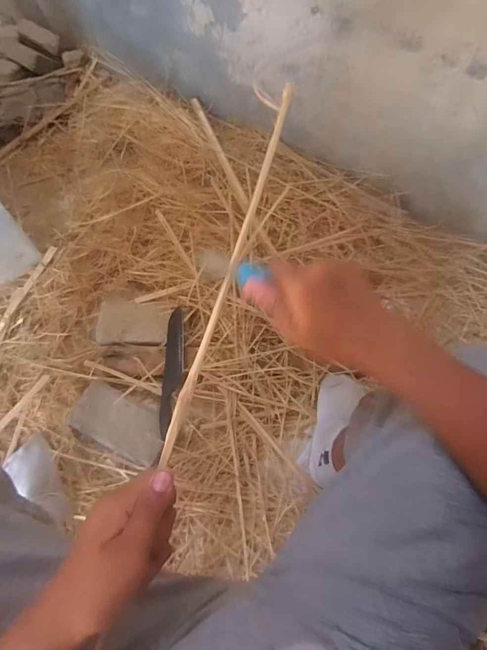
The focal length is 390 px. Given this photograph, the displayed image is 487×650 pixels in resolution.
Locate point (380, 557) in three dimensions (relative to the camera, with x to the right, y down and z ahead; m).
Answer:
(0.129, 0.218, 0.364)

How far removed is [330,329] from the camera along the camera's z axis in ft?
1.177

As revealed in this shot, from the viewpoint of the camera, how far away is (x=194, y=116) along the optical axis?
3.740 feet

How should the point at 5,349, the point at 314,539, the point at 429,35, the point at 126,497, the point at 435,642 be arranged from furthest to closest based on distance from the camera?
the point at 5,349 → the point at 429,35 → the point at 314,539 → the point at 435,642 → the point at 126,497

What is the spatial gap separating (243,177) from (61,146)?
661 millimetres

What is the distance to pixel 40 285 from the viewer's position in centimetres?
94.3

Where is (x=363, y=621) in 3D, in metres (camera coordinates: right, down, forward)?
(0.110, 0.272, 0.357)

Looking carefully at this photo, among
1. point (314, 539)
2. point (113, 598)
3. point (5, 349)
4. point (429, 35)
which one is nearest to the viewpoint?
point (113, 598)

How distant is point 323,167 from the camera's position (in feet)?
3.528

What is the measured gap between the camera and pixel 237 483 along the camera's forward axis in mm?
733

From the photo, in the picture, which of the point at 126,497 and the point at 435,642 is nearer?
the point at 126,497

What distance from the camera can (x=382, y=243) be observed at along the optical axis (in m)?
0.989

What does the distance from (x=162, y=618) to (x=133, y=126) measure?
3.849ft

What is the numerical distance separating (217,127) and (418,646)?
124.8cm

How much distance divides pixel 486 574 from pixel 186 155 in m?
1.112

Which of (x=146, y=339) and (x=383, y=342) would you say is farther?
(x=146, y=339)

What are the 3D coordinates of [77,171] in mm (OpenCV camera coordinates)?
(-518, -478, 1209)

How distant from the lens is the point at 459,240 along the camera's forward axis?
0.963m

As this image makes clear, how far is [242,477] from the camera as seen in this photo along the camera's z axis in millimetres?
755

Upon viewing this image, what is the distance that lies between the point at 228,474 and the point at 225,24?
1.071 metres

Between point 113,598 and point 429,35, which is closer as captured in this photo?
point 113,598

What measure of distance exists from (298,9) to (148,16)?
530 millimetres

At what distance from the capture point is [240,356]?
0.826 meters
